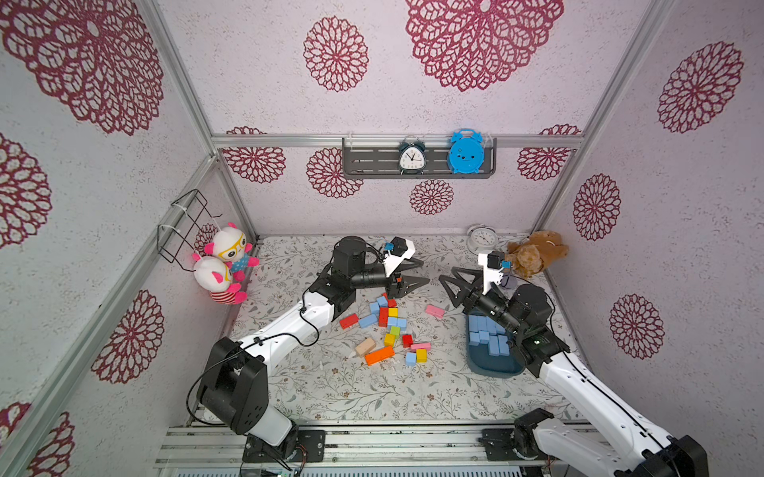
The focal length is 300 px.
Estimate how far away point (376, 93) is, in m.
0.85
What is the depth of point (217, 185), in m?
1.05
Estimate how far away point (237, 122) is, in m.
0.91
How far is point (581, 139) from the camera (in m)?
0.94
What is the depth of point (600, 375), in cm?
92.3
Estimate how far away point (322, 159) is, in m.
1.02
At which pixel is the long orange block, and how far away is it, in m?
(377, 356), 0.907 m
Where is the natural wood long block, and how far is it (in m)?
(365, 347), 0.906 m
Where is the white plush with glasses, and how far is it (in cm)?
(230, 244), 95.3 cm
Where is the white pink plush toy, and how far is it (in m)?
(214, 275), 0.841 m
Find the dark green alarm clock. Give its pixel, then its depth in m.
(412, 158), 0.920 m
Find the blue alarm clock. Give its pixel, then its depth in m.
(466, 156), 0.917 m
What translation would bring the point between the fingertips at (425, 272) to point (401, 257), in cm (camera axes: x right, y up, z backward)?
-6.5, 3.5, 8.6
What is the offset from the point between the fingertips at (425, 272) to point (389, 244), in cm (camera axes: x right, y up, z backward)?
-9.0, 6.2, 10.0
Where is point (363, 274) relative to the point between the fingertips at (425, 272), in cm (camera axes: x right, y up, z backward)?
-14.8, -0.1, 5.6
